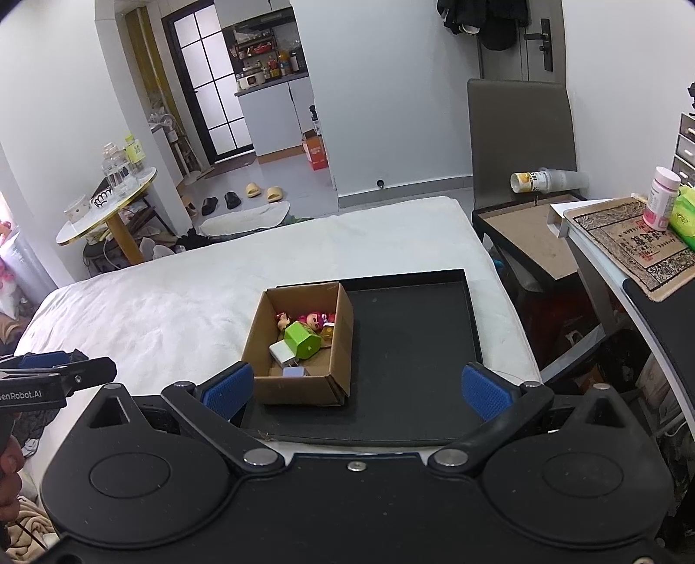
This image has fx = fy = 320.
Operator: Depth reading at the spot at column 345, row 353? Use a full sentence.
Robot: The distance from the camera to the spot at column 345, row 353 is 49.6 cm.
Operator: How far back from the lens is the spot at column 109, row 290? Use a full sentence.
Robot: Looking through the camera, the spot at column 109, row 290 is about 90.3 cm away.
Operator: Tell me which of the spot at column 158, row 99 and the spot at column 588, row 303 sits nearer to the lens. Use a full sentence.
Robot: Depth-wise, of the spot at column 158, row 99 and the spot at column 588, row 303, the nearer is the spot at column 588, row 303.
